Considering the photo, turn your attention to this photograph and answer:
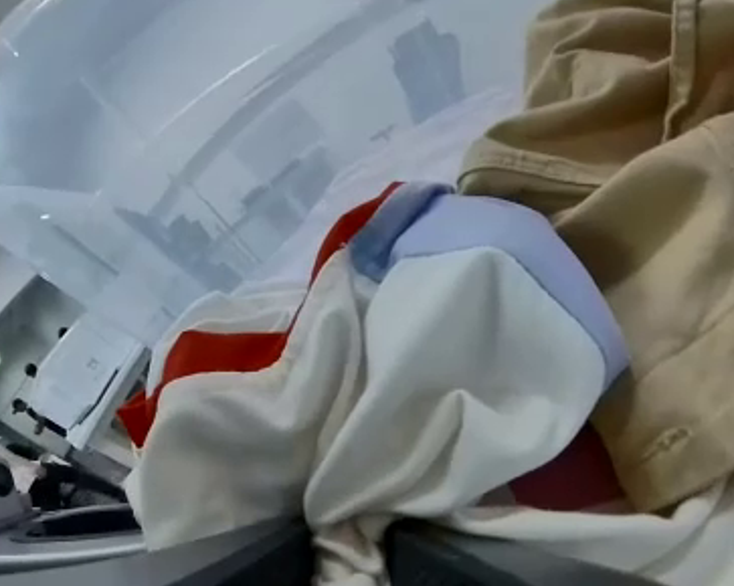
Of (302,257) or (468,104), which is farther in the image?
(468,104)

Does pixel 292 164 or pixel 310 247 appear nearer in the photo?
pixel 310 247

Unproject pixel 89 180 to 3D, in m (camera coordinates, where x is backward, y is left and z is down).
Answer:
(-0.405, 0.445, -0.213)

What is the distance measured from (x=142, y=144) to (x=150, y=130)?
27 mm

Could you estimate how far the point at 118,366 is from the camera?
1000 mm

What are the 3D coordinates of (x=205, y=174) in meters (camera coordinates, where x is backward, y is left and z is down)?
(-0.487, 0.267, -0.211)

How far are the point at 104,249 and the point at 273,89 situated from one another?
39.6 centimetres

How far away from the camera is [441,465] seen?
0.282ft

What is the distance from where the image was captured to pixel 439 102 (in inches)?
24.34

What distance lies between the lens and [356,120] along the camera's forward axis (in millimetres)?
580

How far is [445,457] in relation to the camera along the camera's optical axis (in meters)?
0.09

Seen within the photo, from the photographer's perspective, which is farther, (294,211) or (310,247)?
(294,211)

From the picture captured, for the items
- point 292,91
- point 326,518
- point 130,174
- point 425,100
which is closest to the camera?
point 326,518

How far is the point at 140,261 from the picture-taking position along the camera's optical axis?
0.47 m

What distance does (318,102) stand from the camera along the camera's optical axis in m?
0.54

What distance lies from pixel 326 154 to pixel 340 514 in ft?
1.94

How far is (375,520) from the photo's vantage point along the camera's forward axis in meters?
0.08

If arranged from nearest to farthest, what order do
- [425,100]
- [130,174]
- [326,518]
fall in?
[326,518] → [130,174] → [425,100]

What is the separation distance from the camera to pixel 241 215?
52.7 cm

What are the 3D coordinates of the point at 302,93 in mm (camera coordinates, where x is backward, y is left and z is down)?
(-522, 109, -360)

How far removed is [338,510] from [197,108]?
608 mm

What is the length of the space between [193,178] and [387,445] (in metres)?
0.55

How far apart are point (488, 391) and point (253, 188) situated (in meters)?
0.54
